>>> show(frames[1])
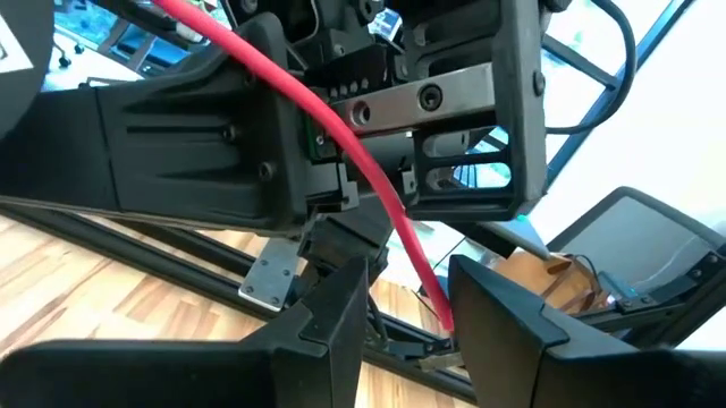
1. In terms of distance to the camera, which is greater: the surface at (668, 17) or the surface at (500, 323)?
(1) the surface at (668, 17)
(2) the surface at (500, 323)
1
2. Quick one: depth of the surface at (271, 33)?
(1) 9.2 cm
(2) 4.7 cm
1
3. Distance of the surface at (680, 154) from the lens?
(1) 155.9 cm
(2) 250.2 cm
2
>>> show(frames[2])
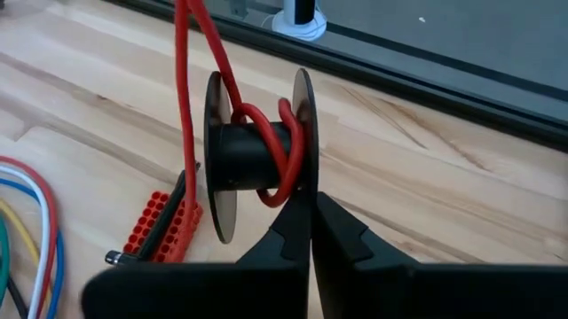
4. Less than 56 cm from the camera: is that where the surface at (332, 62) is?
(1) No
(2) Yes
2
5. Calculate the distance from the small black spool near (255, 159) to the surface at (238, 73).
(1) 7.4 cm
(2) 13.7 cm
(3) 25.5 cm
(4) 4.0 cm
3
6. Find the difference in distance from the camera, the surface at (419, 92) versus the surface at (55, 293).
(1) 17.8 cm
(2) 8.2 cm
2
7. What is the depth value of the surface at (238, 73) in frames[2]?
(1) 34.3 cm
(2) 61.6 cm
1
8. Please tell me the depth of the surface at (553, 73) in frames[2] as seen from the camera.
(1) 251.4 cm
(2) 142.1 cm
2
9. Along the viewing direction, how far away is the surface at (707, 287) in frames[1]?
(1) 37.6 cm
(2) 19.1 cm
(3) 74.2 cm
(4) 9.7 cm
1
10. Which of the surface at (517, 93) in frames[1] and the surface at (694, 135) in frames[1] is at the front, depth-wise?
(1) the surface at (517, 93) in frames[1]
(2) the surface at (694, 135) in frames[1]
1
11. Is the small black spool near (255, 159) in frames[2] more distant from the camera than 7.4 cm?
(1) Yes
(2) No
1
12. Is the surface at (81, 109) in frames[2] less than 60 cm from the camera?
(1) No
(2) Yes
2
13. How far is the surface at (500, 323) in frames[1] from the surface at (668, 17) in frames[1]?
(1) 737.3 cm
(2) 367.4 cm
2
